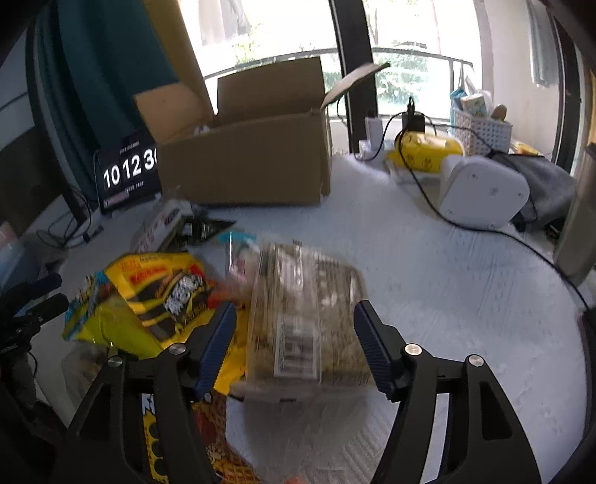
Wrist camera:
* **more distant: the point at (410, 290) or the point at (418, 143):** The point at (418, 143)
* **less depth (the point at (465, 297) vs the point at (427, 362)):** The point at (427, 362)
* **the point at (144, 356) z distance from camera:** 0.12 m
